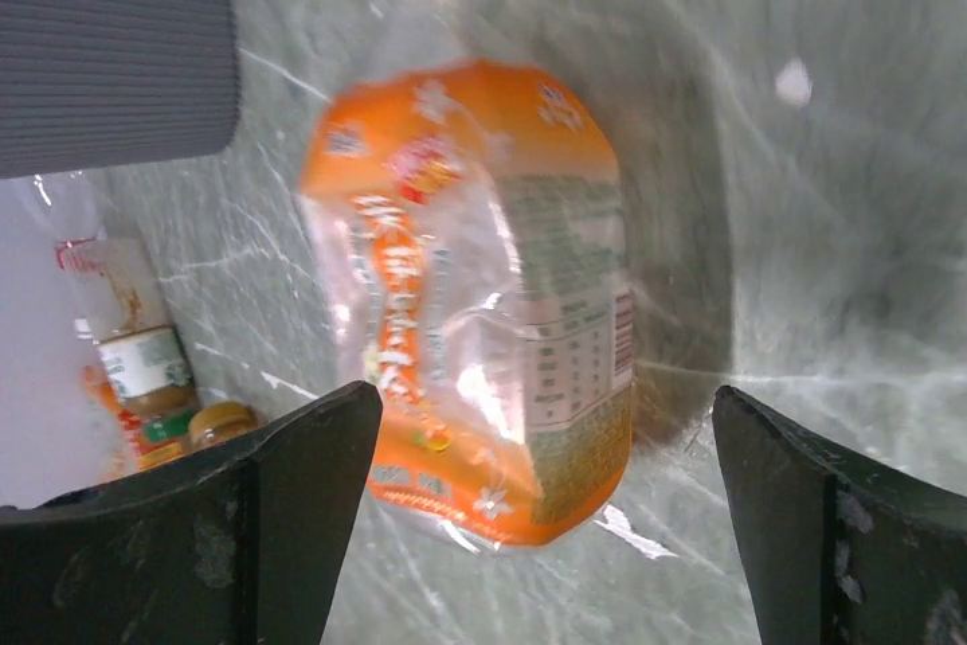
What size is the bottle seen at [145, 343] along its longest edge?
A) 84 mm
B) 172 mm
C) 41 mm
B) 172 mm
Tell me the distance from the viewpoint to the bottle seen at [145, 343].
A) 469 mm
B) 118 mm
C) 235 mm
A) 469 mm
